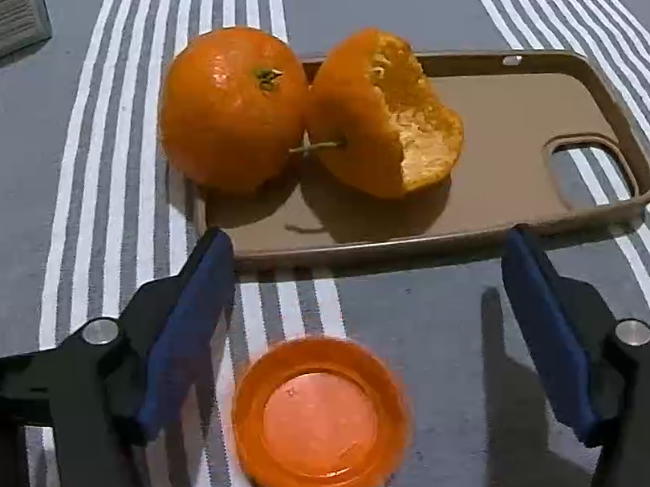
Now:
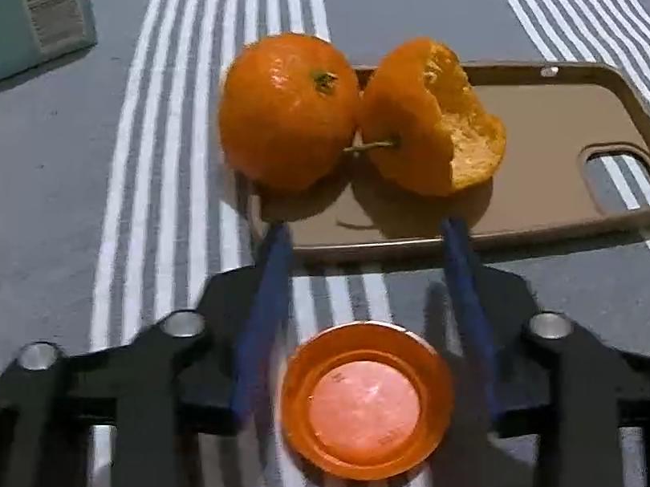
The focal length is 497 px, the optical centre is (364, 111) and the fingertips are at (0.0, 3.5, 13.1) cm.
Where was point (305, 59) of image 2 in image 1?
[247, 55]
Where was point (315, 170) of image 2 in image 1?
[261, 172]
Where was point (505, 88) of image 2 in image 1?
[465, 78]
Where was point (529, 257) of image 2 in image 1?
[491, 258]
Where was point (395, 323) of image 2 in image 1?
[347, 333]
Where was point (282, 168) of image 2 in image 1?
[226, 170]
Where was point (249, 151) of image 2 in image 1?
[192, 153]
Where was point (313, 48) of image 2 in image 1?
[258, 42]
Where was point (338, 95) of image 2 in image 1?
[282, 91]
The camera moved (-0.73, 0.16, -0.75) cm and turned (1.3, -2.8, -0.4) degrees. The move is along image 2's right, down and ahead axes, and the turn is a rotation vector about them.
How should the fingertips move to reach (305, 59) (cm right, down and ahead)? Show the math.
Same point in image 1: (247, 55)
Lens distortion: small
Without the rotation = (247, 55) rotated by (-1.3, 2.8, 0.4) degrees = (273, 66)
Disparity in x = 273 - 305 = -32 px
Pixels from centre = 273 - 364 = -91 px
Depth = (focal length * move right - pixels from centre * move ahead) / disparity = (497 * (-0.73) - (-91) * (-0.75)) / (-32) = (-362.81 - 68.25) / (-32) = -431.06 / (-32) = 13.5 cm
Right of the camera = (x - centre x) * depth / focal length = (305 - 364) * 13.5 / 497 = -1.6 cm
Down from the camera = (y - centre y) * depth / focal length = (59 - 111) * 13.5 / 497 = -1.4 cm
Offset = (right, down, depth) - fingertips = (-1.6, -1.4, 13.5) - (0.0, 3.5, 13.1) = (-1.6, -4.9, 0.4) cm
Between the fingers? no
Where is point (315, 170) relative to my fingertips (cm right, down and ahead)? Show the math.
Same point in image 1: (261, 172)
Lens distortion: small
Without the rotation = (261, 172) rotated by (-1.3, 2.8, 0.4) degrees = (285, 182)
Disparity in x = 285 - 315 = -30 px
Pixels from centre = 285 - 364 = -79 px
Depth = (focal length * move right - pixels from centre * move ahead) / disparity = (497 * (-0.73) - (-79) * (-0.75)) / (-30) = (-362.81 - 59.25) / (-30) = -422.06 / (-30) = 14.1 cm
Right of the camera = (x - centre x) * depth / focal length = (315 - 364) * 14.1 / 497 = -1.4 cm
Down from the camera = (y - centre y) * depth / focal length = (170 - 111) * 14.1 / 497 = 1.7 cm
Offset = (right, down, depth) - fingertips = (-1.4, 1.7, 14.1) - (0.0, 3.5, 13.1) = (-1.4, -1.8, 1.0) cm
Between the fingers? maybe
